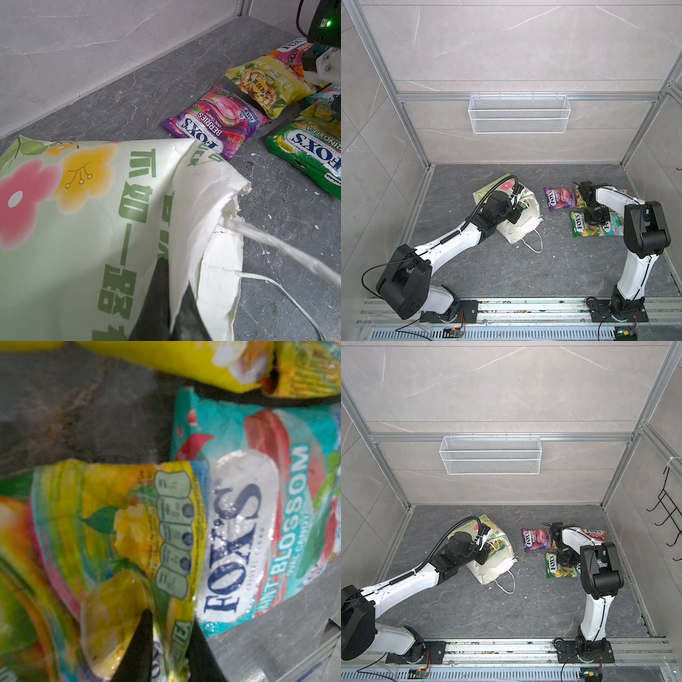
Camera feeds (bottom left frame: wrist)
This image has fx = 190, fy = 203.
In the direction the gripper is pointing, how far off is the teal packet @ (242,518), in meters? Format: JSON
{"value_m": 0.007}
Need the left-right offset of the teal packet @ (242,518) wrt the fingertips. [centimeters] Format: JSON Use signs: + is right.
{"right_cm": 3.1}
